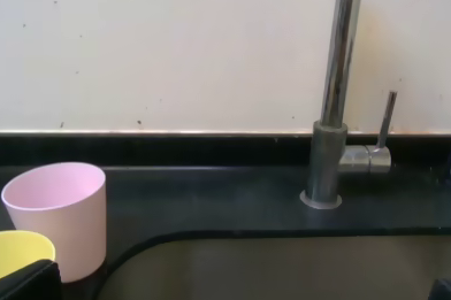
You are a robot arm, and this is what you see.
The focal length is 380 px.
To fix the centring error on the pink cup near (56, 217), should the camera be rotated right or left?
left

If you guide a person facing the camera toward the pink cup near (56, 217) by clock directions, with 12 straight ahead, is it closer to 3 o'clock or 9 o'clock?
3 o'clock

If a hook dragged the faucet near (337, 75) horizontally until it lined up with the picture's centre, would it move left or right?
left

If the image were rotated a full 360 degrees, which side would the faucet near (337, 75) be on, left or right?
right

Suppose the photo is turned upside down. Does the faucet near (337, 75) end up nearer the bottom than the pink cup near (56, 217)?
yes

